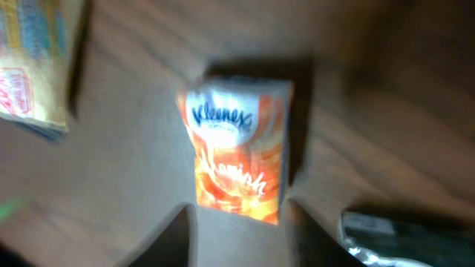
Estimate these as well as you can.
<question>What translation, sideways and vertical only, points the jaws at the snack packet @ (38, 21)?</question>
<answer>Translate 9.6 centimeters to the left and 7.2 centimeters up.</answer>
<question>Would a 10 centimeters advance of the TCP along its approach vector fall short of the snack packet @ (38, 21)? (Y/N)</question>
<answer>N</answer>
